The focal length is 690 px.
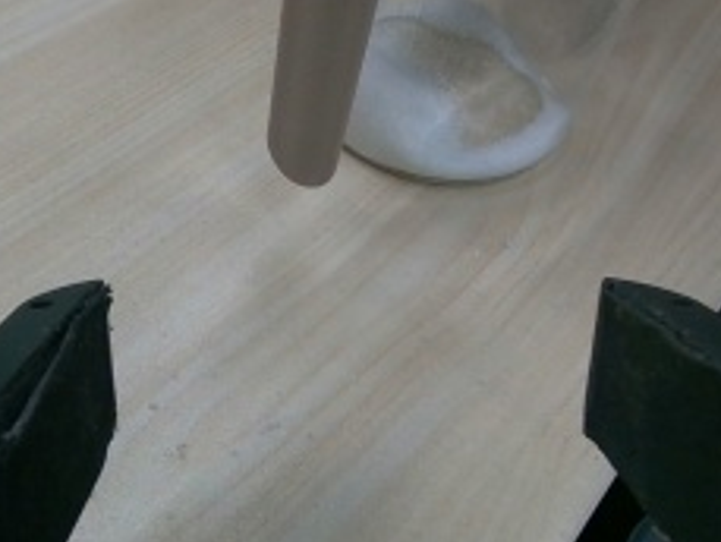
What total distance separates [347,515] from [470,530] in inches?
0.93

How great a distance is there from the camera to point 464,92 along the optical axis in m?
0.206

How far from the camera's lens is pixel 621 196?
19.2 centimetres

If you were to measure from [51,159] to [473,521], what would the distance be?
131mm

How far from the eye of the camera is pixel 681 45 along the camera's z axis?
238 millimetres

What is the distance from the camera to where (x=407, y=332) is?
15.5 centimetres

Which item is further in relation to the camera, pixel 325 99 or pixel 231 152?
pixel 231 152

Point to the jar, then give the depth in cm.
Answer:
(483, 67), 21.5 cm

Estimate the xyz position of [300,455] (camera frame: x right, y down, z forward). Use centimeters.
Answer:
(-1.2, 3.6, 13.5)

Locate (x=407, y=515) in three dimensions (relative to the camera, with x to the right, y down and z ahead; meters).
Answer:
(0.009, 0.047, 0.132)

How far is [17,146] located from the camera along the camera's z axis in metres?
0.168

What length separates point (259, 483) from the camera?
130 millimetres

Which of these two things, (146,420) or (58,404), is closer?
(58,404)

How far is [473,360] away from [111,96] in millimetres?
120

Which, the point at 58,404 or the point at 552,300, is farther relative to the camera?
the point at 552,300

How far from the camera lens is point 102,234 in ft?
0.516

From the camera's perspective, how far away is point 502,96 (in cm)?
20.8
